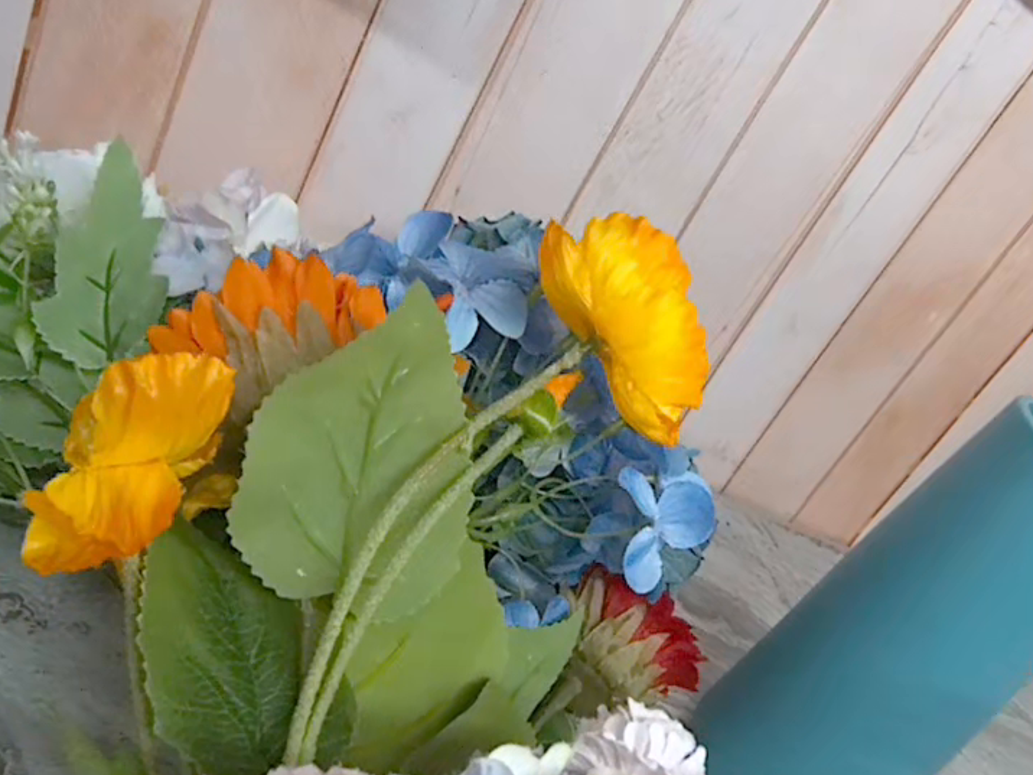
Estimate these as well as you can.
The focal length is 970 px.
Which would a vertical shutter slit moving right-to-left across the frame expose first, the blue vase or the yellow flower located at (x=610, y=277)? Answer: the blue vase
In the camera image, which way should you move to go from the yellow flower located at (x=610, y=277) toward the blue vase, right or left? Answer: right
